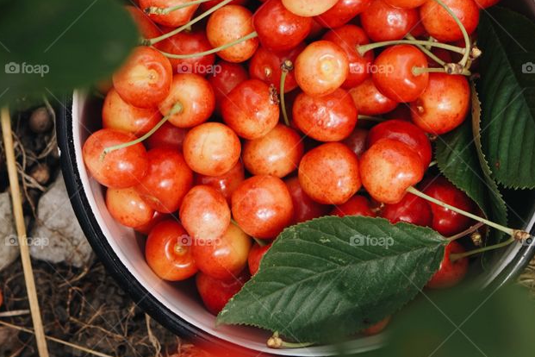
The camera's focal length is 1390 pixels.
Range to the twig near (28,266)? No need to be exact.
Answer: about 55 cm
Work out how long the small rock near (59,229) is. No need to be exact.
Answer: about 4 cm
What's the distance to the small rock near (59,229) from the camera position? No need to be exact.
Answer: about 56 cm
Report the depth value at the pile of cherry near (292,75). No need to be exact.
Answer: about 50 cm
